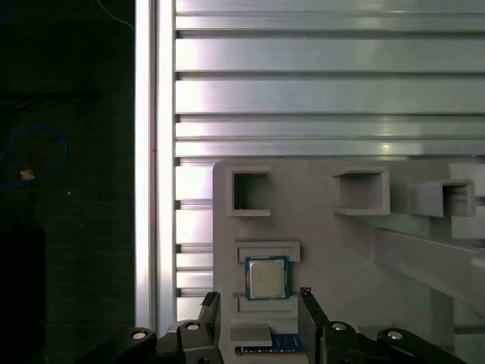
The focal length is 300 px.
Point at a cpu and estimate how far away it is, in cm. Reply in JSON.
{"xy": [267, 278], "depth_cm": 25.3}
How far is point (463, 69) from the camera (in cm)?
28.3
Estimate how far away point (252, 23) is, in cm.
28.1
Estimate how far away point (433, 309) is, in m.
0.270
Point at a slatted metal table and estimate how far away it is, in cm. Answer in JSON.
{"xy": [326, 91], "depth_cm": 28.0}
